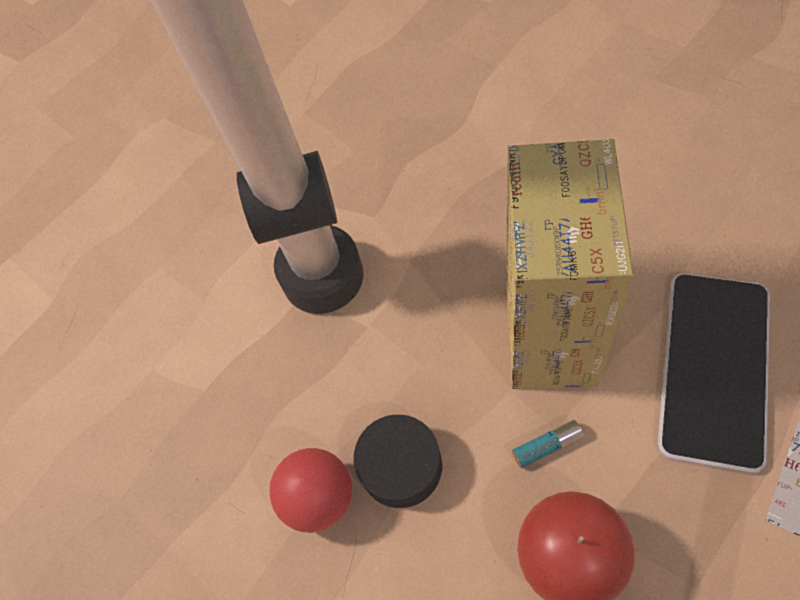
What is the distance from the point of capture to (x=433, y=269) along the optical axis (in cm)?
62.8

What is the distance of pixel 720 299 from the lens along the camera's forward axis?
1.897 ft

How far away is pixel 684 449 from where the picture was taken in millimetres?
532

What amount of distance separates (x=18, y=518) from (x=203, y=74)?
38.3 cm

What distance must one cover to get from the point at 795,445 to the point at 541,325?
0.213 meters

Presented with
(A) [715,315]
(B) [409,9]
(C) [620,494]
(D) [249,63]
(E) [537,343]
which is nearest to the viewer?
(D) [249,63]

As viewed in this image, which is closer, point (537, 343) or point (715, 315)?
point (537, 343)

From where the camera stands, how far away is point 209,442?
0.584 meters

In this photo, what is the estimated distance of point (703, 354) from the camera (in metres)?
0.561

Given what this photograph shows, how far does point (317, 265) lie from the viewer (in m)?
0.579

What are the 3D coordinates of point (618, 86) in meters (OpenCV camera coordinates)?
(0.196, -0.191, 0.690)

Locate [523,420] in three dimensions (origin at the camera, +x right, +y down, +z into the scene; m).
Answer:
(0.090, 0.088, 0.563)

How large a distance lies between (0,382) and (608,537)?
48.7 centimetres

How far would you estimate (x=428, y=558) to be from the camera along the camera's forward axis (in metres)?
0.528

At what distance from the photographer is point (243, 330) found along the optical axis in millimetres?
624

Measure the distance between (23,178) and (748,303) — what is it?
0.643 meters

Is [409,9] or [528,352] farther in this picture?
[409,9]

